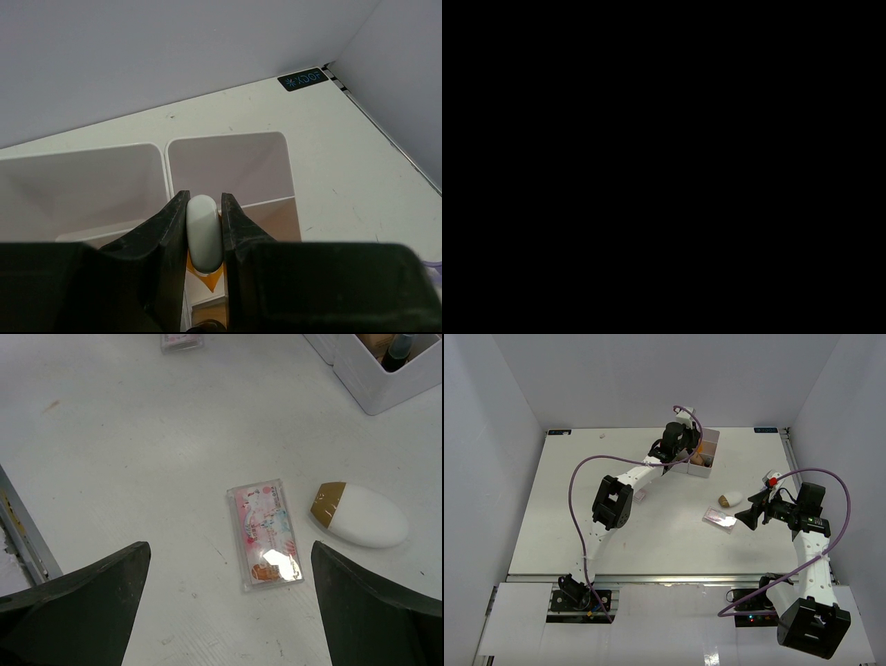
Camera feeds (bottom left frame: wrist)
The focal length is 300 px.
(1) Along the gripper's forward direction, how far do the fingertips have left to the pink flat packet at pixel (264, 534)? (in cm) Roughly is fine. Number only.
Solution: 10
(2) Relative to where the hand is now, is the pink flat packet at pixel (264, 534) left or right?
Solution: right
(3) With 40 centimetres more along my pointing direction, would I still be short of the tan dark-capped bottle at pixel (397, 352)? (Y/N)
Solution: N.
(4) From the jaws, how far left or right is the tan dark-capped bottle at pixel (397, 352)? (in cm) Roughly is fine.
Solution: 16 right
